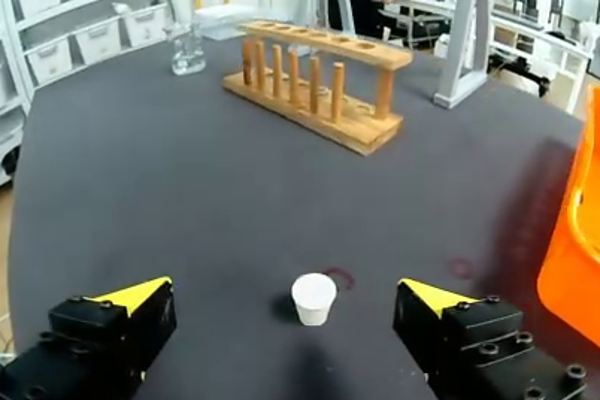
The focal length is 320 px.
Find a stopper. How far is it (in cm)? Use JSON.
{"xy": [314, 299], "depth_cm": 14.5}
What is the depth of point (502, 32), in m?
2.123
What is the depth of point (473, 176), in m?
0.248
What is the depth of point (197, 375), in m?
0.135
